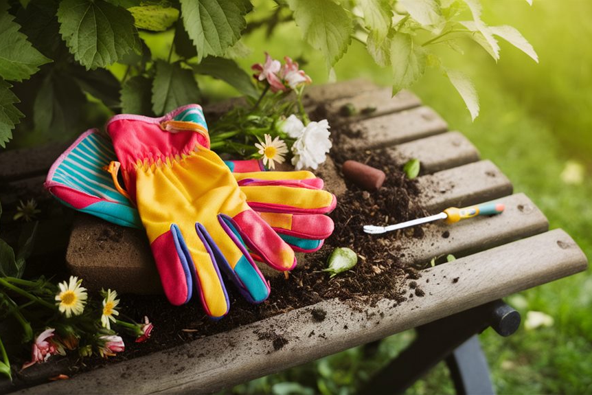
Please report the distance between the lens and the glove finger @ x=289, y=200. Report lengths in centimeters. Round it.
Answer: The range from the camera to the glove finger @ x=289, y=200 is 101cm.
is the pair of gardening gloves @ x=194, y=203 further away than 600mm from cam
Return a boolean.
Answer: true
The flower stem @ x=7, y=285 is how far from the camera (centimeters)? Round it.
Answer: The camera is separated from the flower stem @ x=7, y=285 by 93cm.
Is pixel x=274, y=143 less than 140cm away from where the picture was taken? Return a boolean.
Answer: true
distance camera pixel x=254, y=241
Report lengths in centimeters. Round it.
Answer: The z-distance from the camera to pixel x=254, y=241 is 97cm.
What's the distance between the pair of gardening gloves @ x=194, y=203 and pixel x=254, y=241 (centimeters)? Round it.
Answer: A straight line from the pair of gardening gloves @ x=194, y=203 to pixel x=254, y=241 would be 8cm long.
